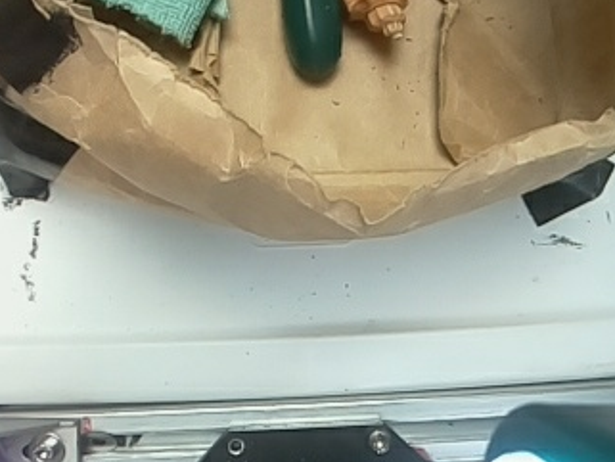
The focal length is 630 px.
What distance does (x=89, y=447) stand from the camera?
27.1cm

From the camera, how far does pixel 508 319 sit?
0.294m

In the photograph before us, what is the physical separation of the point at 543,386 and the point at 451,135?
0.121 m

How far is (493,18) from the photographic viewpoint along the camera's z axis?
0.989 ft

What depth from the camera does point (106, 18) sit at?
263 mm

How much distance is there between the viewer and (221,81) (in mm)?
286

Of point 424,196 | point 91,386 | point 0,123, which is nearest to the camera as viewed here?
point 424,196

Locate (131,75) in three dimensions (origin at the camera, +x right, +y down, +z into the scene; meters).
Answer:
(-0.045, -0.041, 0.161)

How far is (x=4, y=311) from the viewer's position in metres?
0.271

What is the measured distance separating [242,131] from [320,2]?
14.2 cm

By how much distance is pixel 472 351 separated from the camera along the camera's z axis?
29.1cm

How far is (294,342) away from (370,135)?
0.100m

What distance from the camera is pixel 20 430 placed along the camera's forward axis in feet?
0.860

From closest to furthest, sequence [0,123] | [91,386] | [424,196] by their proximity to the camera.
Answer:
[424,196] < [0,123] < [91,386]

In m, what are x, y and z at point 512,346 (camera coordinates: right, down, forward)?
(0.092, 0.052, 0.293)

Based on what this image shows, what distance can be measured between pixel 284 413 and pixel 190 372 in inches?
1.79

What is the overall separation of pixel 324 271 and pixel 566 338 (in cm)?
11.3

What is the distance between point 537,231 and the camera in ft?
0.982

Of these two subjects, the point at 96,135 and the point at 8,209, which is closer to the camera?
the point at 96,135

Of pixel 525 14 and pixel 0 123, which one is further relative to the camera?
pixel 525 14

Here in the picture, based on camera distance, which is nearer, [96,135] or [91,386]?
[96,135]

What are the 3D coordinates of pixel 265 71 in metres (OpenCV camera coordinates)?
(-0.019, -0.073, 0.290)

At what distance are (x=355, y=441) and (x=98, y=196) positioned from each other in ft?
0.510
